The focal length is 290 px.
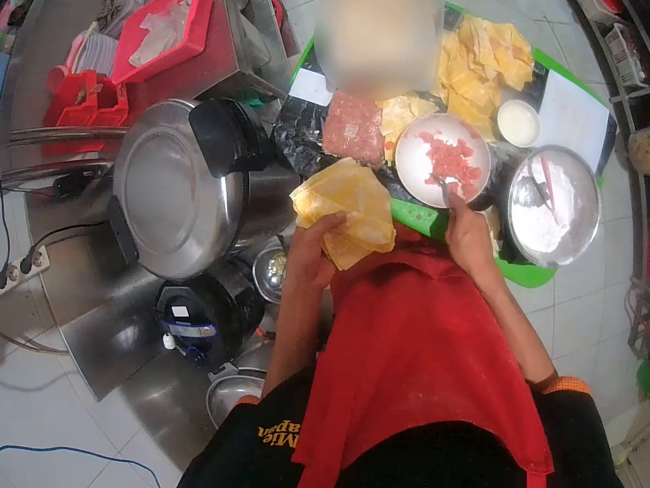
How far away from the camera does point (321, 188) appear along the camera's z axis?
1.315 ft

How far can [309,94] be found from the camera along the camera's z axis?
529mm

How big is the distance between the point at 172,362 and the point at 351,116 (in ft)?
2.729

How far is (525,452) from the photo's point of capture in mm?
136

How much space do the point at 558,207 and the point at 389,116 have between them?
15.38 inches

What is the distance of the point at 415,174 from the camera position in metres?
0.504

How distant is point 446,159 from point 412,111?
0.111m

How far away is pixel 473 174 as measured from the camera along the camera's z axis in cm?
47.4

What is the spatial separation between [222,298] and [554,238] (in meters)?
0.793

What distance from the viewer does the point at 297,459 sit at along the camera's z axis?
0.566ft

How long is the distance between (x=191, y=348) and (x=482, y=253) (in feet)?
2.509

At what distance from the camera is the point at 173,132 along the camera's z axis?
1.482 ft

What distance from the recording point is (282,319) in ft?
1.276

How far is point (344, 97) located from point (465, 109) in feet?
0.779

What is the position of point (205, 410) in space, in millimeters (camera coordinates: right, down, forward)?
(-422, 544, 784)

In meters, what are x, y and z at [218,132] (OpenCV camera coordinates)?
(-0.179, -0.186, 0.427)

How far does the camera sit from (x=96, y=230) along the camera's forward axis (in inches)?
26.59

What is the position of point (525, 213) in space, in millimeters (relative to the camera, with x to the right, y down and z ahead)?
(398, -69, 468)

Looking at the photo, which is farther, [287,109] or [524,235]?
[287,109]
